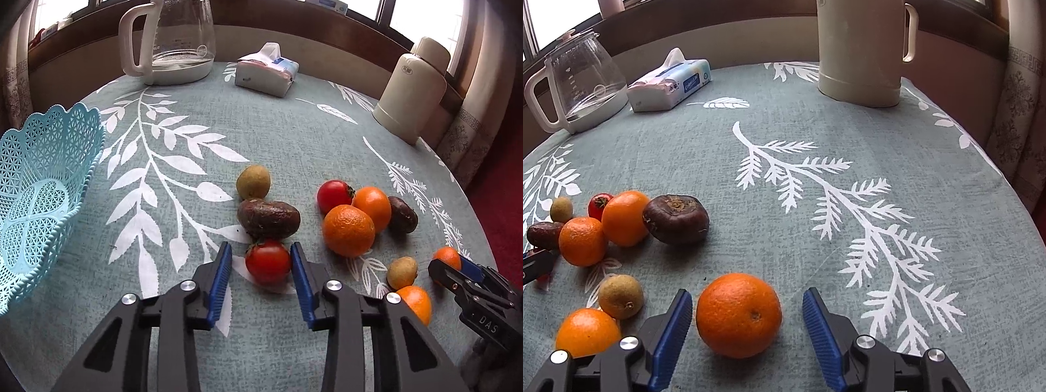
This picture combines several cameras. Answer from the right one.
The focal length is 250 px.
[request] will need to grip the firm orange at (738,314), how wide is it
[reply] 38 mm.
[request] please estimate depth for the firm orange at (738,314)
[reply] 97 mm.
